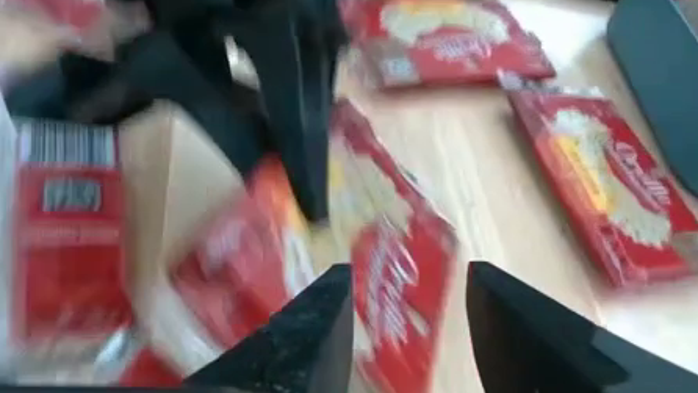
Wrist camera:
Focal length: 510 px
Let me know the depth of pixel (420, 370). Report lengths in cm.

17.4

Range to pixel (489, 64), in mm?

373

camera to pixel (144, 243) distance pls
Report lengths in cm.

23.4

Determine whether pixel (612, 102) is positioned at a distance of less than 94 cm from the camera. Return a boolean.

true

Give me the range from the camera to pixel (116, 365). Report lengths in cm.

19.6

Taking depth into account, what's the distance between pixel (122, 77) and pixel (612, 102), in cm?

35.3

